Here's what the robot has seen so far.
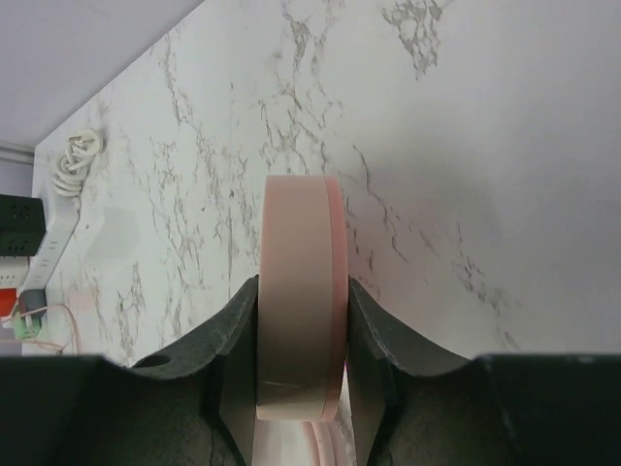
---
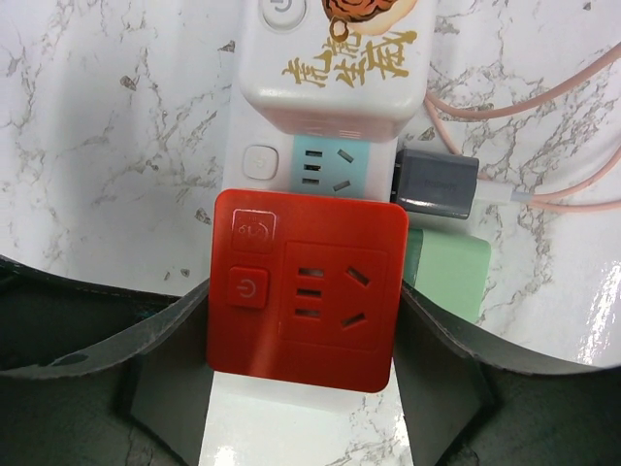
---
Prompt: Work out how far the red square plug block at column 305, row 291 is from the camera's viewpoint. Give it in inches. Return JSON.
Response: {"value_in": 4.5}

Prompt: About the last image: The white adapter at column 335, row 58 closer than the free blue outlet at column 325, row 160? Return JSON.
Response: {"value": true}

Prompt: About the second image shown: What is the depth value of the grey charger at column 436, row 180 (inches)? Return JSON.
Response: {"value_in": 6.5}

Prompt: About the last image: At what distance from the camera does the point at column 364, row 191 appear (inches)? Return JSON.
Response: {"value_in": 6.6}

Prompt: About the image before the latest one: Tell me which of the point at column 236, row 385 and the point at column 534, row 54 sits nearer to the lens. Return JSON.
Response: {"value": "point at column 236, row 385"}

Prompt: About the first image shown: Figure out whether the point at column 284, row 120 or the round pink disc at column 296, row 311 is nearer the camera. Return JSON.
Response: {"value": "round pink disc at column 296, row 311"}

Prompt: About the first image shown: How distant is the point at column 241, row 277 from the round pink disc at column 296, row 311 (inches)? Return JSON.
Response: {"value_in": 5.9}

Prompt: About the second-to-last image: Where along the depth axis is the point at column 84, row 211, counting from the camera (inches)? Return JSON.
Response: {"value_in": 19.0}

